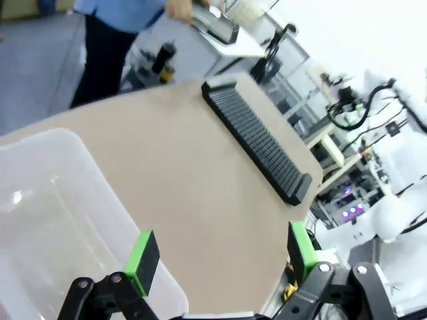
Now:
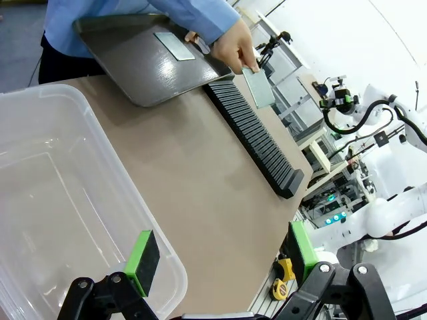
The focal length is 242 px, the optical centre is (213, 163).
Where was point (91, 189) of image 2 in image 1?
[97, 221]
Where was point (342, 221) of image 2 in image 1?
[353, 223]
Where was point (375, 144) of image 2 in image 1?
[387, 134]
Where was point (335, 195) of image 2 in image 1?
[350, 187]
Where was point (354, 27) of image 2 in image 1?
[358, 14]
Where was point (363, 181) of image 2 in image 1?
[378, 172]
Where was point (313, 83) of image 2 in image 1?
[321, 75]
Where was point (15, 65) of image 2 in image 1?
[21, 84]
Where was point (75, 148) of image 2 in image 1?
[78, 184]
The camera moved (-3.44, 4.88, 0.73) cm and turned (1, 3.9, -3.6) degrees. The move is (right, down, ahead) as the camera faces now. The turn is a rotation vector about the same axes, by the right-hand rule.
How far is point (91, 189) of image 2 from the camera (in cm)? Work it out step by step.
Match in image 1: (97, 221)
Lens distortion: too large to triangulate
Depth by eye ≈ 34.1 cm
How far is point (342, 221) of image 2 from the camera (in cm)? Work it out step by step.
Match in image 1: (353, 223)
Lens distortion: too large to triangulate
Depth by eye ≈ 86.3 cm
